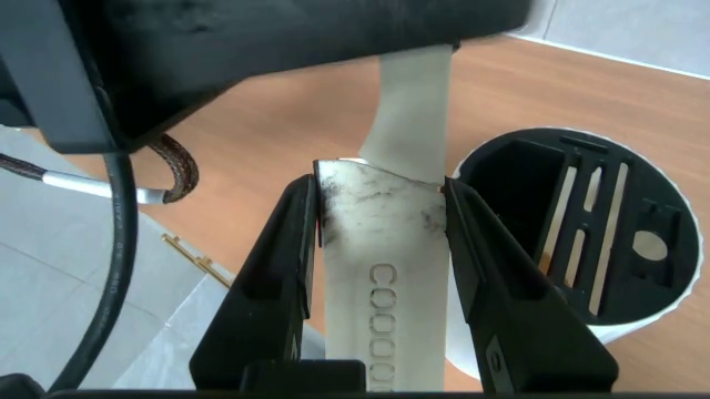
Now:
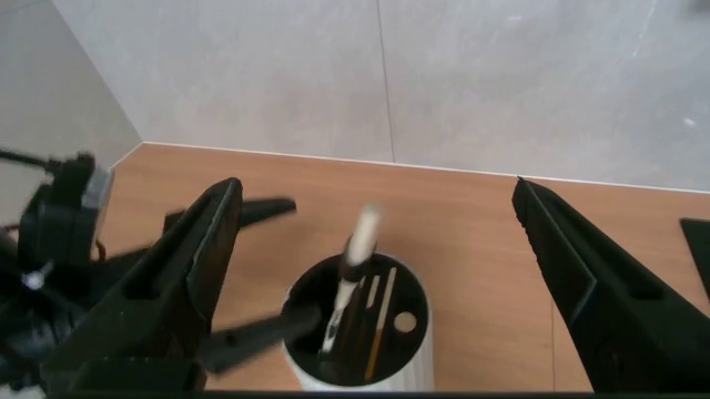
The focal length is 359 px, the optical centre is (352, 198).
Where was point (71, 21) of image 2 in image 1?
out of view
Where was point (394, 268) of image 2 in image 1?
[624, 165]
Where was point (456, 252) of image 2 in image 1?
hidden
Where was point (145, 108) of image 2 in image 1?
out of view
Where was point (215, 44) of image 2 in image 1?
out of view
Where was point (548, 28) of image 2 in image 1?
out of view
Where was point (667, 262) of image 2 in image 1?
out of view
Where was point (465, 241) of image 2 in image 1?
hidden
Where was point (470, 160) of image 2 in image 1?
[661, 50]
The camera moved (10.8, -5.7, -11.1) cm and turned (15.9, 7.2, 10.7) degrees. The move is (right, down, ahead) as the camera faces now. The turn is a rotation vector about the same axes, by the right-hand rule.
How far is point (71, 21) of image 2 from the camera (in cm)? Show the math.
Same point in image 1: out of view, so can't triangulate
Estimated depth ≈ 84.4 cm
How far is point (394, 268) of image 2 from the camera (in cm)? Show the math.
Same point in image 1: (624, 165)
Lens distortion: small
With the camera's turn undone = (624, 165) rotated by (-15.9, -7.2, -10.7) degrees = (557, 221)
Disparity in x = 557 - 394 = 163 px
Pixels from centre = 557 - 352 = 205 px
Depth = (focal length × move right - pixels from centre × move ahead) / disparity = (359 × 10.8 - 205 × (-11.1)) / 163 = (3877.2 - (-2275.5)) / 163 = 6152.7 / 163 = 37.7 cm
